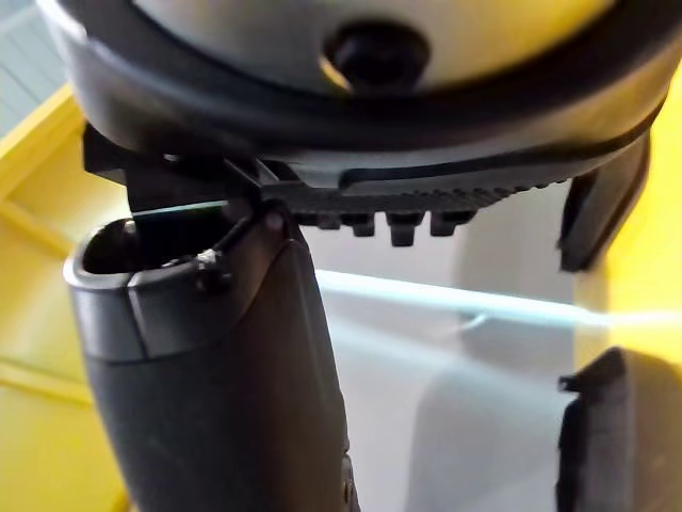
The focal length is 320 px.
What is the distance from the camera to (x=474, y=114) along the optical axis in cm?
5.3

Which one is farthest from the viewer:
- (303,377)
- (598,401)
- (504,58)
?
(598,401)

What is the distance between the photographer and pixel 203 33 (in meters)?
0.045

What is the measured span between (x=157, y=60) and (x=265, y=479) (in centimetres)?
7.6

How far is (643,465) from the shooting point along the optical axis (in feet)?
0.351

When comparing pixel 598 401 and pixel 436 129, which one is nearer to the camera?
pixel 436 129

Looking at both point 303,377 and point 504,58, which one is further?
point 303,377

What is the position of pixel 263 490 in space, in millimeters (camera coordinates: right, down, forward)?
(-17, 46, 65)

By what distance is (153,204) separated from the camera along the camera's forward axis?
0.216 feet

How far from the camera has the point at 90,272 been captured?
6.1cm

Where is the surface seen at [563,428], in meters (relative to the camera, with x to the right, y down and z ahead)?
(0.110, 0.086, 0.164)

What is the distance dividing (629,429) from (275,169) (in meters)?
0.152

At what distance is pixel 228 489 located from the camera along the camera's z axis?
0.205ft

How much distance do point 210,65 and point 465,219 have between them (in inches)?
2.95

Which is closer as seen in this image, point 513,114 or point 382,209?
point 513,114

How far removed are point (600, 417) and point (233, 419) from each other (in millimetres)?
145

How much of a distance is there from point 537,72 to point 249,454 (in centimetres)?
8.4

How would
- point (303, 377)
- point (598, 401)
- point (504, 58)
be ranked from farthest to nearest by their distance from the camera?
point (598, 401) > point (303, 377) > point (504, 58)

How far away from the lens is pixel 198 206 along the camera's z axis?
0.213 feet

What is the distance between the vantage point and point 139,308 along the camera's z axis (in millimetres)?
55

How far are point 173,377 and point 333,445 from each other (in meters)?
0.044

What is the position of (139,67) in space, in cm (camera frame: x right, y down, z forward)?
(-3.1, -2.8, 4.7)

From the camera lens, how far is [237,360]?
0.058m
